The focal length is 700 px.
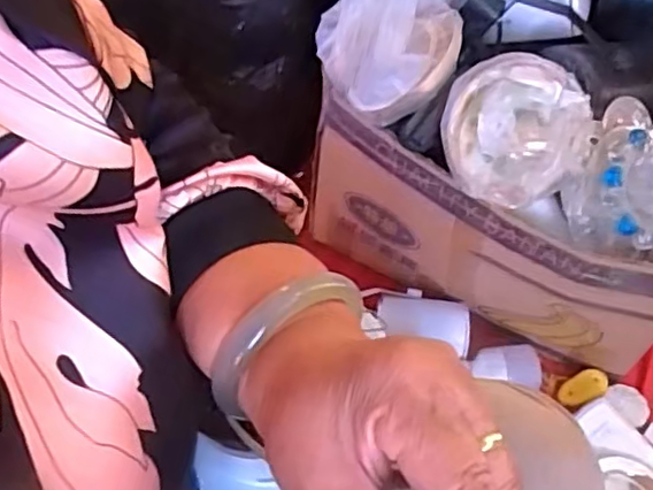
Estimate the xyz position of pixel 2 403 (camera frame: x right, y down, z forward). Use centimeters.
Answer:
(-10.0, 4.9, 21.8)

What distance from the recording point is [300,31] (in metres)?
0.891

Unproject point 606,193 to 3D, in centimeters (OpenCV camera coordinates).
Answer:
(25.8, -4.7, 64.5)

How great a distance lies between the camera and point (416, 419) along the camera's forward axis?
0.209m

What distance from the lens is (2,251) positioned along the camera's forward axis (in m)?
0.221

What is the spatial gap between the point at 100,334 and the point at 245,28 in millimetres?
705

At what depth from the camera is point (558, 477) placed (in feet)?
1.188

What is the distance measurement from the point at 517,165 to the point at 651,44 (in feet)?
0.688

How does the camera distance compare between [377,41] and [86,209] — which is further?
[377,41]

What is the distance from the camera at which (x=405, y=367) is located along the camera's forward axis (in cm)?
21.7

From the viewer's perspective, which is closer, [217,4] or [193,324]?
[193,324]

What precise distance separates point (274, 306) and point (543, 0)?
1.739 feet

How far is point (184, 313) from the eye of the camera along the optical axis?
291mm

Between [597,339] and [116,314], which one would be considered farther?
[597,339]

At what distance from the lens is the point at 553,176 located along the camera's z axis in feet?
2.173

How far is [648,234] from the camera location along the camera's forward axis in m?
0.654

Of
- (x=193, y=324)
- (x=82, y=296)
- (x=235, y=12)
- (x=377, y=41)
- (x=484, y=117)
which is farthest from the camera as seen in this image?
(x=235, y=12)

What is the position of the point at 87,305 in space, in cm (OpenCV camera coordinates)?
(-8.3, 2.1, 24.6)

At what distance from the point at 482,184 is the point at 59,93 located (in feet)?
1.654

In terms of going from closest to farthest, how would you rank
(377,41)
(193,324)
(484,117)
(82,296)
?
(82,296)
(193,324)
(484,117)
(377,41)

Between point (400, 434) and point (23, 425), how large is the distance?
0.119 metres

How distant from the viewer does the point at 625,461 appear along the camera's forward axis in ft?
2.524

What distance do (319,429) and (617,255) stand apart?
19.90 inches
